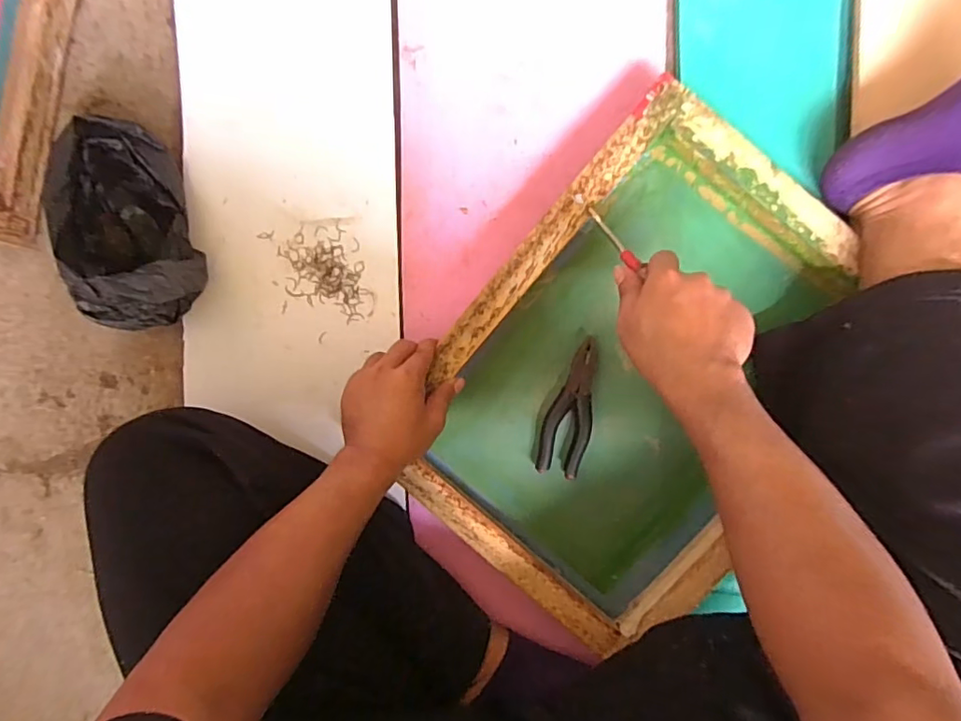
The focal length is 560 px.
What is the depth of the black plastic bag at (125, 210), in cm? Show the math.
Edges: (89, 116), (150, 329)
Actual span ≈ 22.9 cm
Apparent span = √((150 - 89)² + (329 - 116)²) = 222 px
Distance = focal length × actual span / apparent span = 560 × 22.9 / 222 = 57.8 cm
